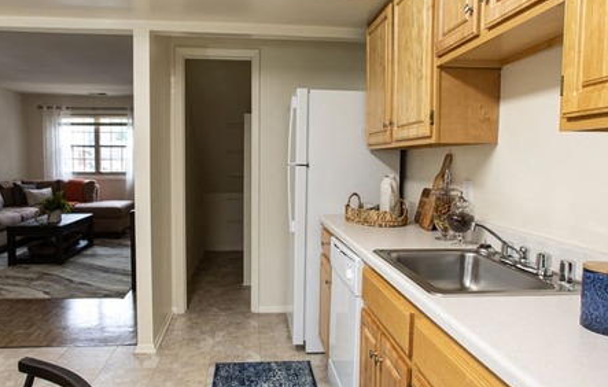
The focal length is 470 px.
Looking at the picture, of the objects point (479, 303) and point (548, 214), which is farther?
point (548, 214)

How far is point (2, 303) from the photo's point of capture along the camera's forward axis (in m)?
3.77

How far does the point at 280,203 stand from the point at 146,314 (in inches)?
55.4

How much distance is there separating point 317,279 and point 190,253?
2.18 metres

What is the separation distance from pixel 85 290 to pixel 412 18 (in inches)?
147

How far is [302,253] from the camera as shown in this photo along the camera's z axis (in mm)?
2988

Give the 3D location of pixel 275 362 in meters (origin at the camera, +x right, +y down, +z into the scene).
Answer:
(-0.18, 1.05, 2.83)

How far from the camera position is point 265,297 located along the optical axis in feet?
12.5

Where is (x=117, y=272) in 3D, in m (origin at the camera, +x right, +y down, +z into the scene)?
(-2.08, 0.88, 5.01)

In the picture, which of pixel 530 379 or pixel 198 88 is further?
pixel 198 88

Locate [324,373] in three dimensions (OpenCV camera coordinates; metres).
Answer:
(0.12, 1.06, 2.71)

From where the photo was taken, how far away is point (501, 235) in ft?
6.39

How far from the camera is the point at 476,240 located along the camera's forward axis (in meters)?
2.11

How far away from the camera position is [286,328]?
343 cm

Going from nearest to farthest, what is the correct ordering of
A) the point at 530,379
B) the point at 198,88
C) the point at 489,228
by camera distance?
the point at 530,379, the point at 489,228, the point at 198,88

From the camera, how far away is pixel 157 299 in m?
3.09

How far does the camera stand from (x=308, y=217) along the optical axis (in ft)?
9.69

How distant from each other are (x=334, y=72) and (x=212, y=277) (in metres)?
2.46

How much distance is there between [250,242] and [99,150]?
5439mm

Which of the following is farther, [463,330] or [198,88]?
[198,88]

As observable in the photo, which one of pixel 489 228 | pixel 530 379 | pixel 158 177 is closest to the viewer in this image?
pixel 530 379

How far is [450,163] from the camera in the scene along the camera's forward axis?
246 centimetres

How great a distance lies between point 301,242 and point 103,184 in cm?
653
